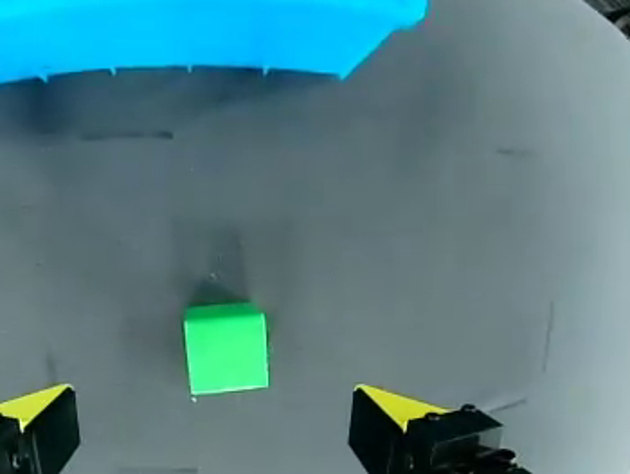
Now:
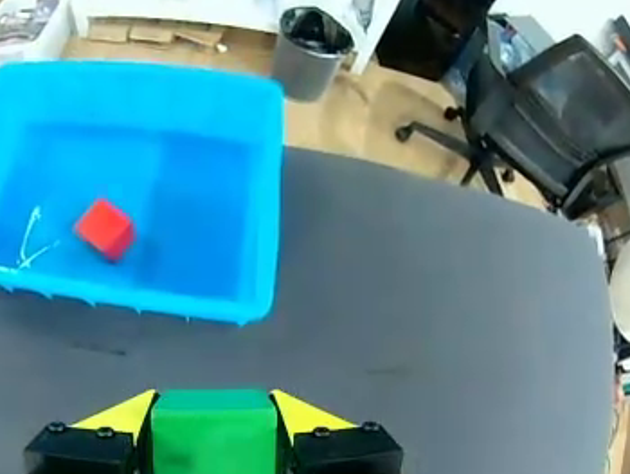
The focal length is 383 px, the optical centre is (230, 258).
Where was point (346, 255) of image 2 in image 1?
[447, 5]
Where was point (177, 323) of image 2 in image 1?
[247, 76]
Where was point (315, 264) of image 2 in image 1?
hidden
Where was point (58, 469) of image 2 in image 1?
on the gripper
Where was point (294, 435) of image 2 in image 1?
on the gripper
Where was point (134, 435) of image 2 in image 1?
on the gripper
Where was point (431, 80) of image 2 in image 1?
out of view
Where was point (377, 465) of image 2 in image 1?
on the gripper
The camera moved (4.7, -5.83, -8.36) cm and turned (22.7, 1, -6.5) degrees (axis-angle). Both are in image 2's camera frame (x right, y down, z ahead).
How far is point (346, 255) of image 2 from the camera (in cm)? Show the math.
In image 1: (447, 5)
Lens distortion: too large to triangulate
Depth ≈ 29.0 cm
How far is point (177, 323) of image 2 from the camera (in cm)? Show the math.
In image 1: (247, 76)
Lens distortion: too large to triangulate
Depth ≈ 26.0 cm
